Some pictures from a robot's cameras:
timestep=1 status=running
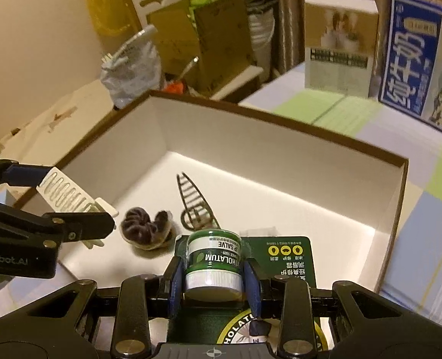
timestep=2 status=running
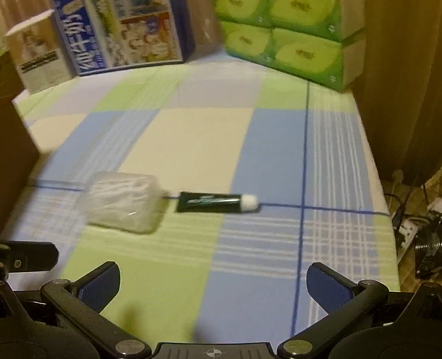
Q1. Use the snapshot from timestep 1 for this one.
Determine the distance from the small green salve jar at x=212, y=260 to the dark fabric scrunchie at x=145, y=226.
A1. Roughly 21.0 cm

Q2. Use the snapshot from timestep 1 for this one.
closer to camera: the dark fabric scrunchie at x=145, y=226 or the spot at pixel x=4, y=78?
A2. The dark fabric scrunchie at x=145, y=226

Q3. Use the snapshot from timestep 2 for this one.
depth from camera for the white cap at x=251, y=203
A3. Roughly 27.6 cm

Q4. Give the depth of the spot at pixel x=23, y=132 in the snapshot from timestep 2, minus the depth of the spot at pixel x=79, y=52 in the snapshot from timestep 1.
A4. -98.5 cm

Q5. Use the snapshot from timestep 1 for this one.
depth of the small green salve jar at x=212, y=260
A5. Roughly 12.8 cm

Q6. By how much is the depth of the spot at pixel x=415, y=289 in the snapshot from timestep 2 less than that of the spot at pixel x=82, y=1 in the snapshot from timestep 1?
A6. 69.2 cm

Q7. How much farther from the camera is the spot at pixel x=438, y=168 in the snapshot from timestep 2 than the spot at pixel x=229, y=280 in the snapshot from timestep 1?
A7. 56.9 cm

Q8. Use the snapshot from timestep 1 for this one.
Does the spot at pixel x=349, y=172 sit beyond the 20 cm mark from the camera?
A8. Yes

